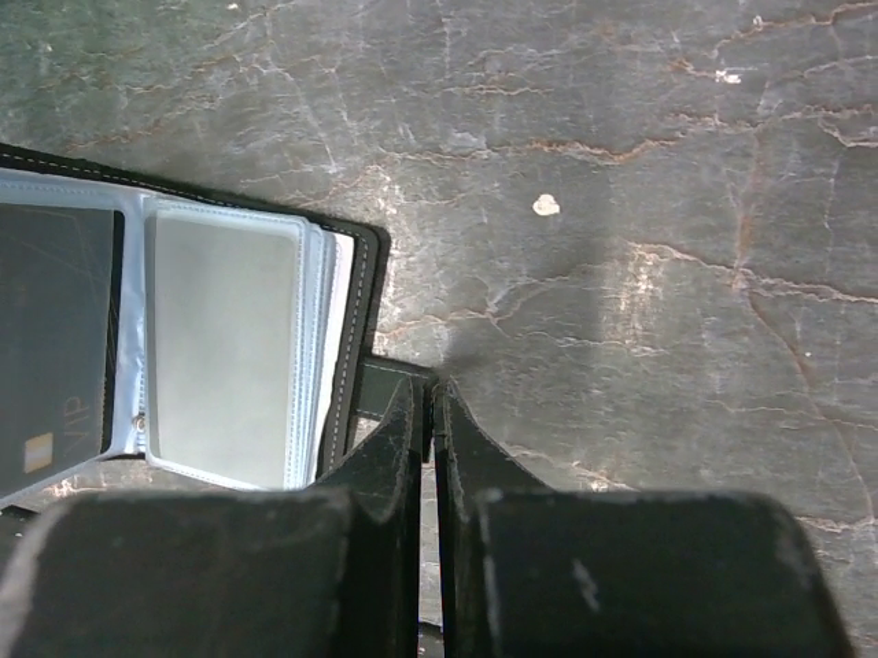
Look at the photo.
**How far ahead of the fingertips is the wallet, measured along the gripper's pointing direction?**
34 millimeters

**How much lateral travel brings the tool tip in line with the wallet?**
81 millimeters to the left

